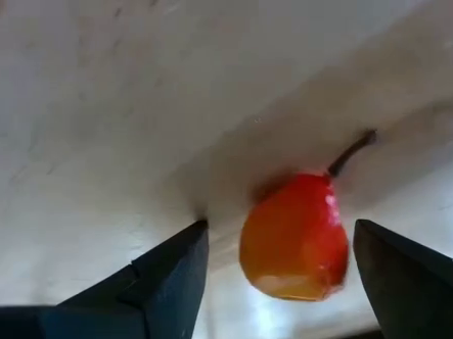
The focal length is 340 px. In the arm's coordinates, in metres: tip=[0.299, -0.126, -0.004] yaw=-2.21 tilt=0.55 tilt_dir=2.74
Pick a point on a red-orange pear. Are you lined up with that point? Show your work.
Red-orange pear: pixel (296, 237)
Spot straight below the gripper: (288, 239)
Gap right in the image ≈ -0.002 m
Gap up in the image ≈ 0.020 m
Image right, in the arm's axes = (cos(yaw), sin(yaw)) = (cos(-2.21), sin(-2.21)) = (-0.597, -0.803)
Image up, in the arm's axes = (-sin(yaw), cos(yaw)) = (0.803, -0.597)
Move = gap right * image right + gap up * image up = -0.002 * (-0.597, -0.803) + 0.020 * (0.803, -0.597) = (0.017, -0.010) m
New position = tip + move = (0.299, -0.126) + (0.017, -0.010) = (0.316, -0.136) m
Distance to move = sqrt(0.017^2 + (-0.010)^2) = 0.01972 m
Lined up (within 0.02 m)? 0.01972 < 0.02, so yes
